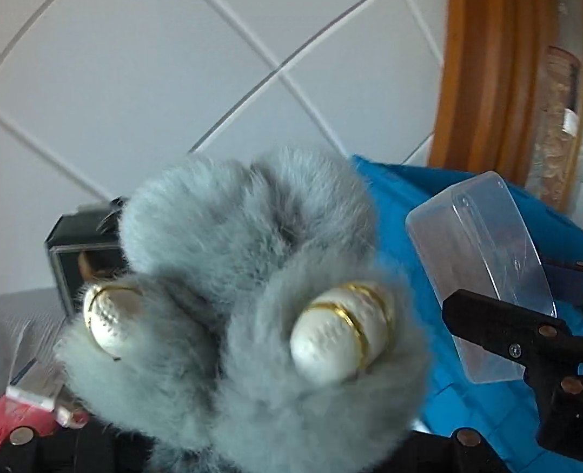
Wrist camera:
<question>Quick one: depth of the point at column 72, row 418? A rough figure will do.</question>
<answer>about 296 mm</answer>
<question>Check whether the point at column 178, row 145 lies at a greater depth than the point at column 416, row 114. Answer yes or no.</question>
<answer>no</answer>
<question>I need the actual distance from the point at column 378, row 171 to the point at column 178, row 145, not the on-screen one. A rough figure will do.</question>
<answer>about 367 mm</answer>
